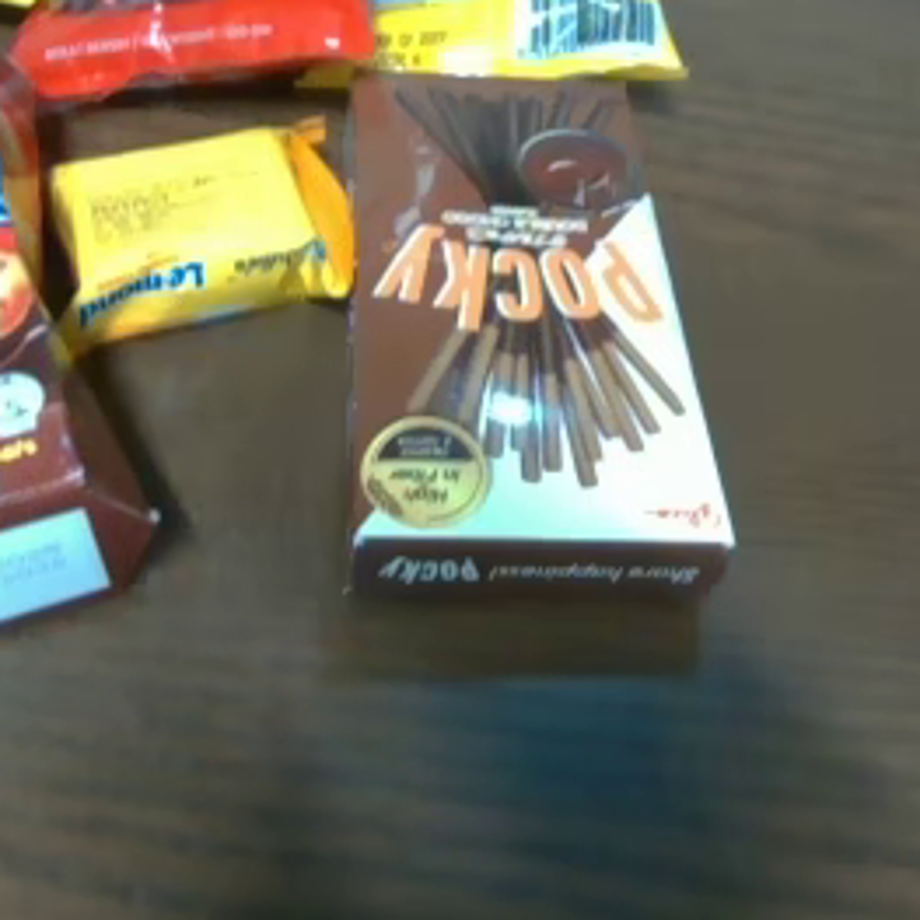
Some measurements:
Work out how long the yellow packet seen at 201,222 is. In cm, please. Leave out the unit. 6.5
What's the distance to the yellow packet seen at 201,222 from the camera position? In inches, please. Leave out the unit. 10.5
